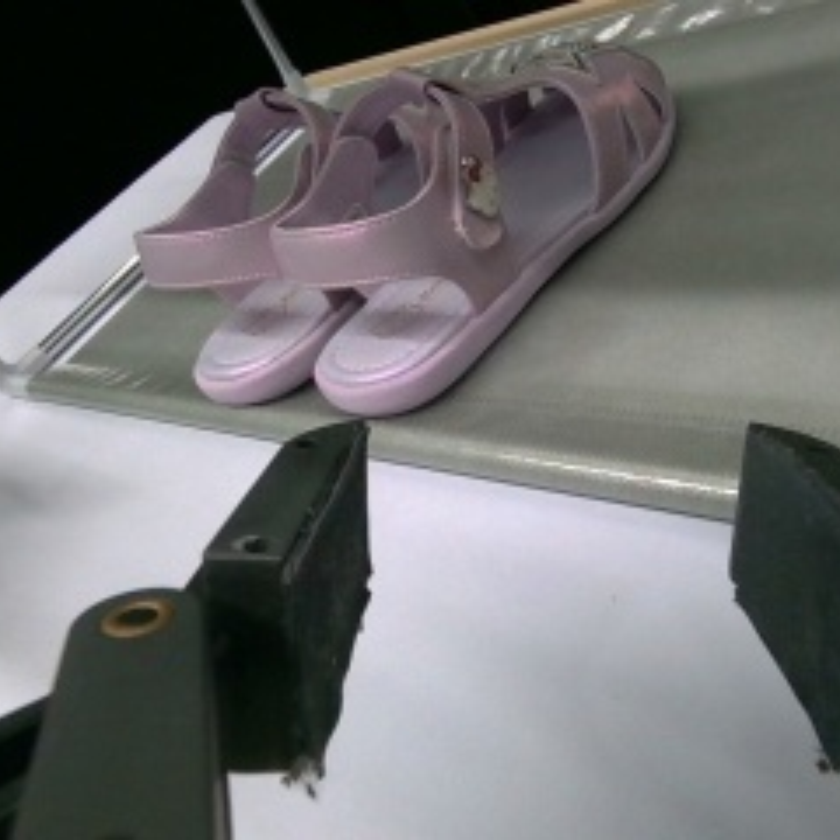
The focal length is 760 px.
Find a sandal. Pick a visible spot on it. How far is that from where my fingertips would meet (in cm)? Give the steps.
Where the fingertips would meet: pixel (538, 464), depth ≈ 11.2 cm
Sandal: pixel (544, 155), depth ≈ 28.0 cm
Ahead = object depth - fingertip depth = 28.0 - 11.2 = 16.8 cm
Right of the fingertips ≈ 1.5 cm
Down from the fingertips ≈ -10.4 cm
Total distance = √(ahead² + right² + down²) = √(16.8² + 1.5² + (-10.4)²) = 19.8 cm
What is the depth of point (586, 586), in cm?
16.3
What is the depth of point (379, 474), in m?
0.22
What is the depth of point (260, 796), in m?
0.16
